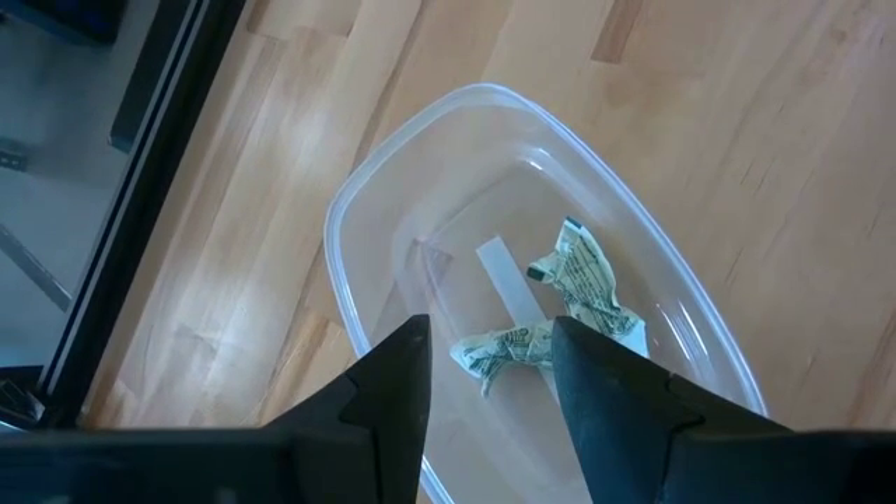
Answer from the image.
* **the wider bin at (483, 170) distance from lens:** 0.190 m
